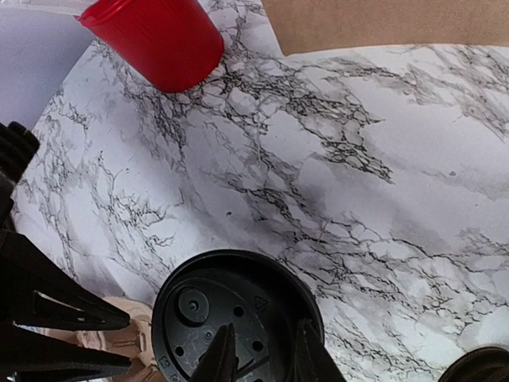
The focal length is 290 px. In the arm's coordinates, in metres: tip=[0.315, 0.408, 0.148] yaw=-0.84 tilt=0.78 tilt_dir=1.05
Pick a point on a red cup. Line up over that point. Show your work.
Red cup: pixel (161, 31)
Going straight down, the gripper lands at: (276, 329)
Offset right in the image ≈ -0.113 m
Offset up in the image ≈ 0.235 m
Image right, in the arm's axes = (cos(yaw), sin(yaw)) = (cos(-0.84), sin(-0.84)) = (0.667, -0.745)
Image up, in the arm's axes = (-sin(yaw), cos(yaw)) = (0.745, 0.667)
Move = offset right × image right + offset up × image up = -0.113 × (0.667, -0.745) + 0.235 × (0.745, 0.667) = (0.100, 0.241) m
Target = tip + move = (0.315, 0.408) + (0.100, 0.241) = (0.415, 0.649) m
Length of the move = √(0.100² + 0.241²) = 0.261 m
Lined up already (within 0.02 m)? 0.261 ≥ 0.02, so no
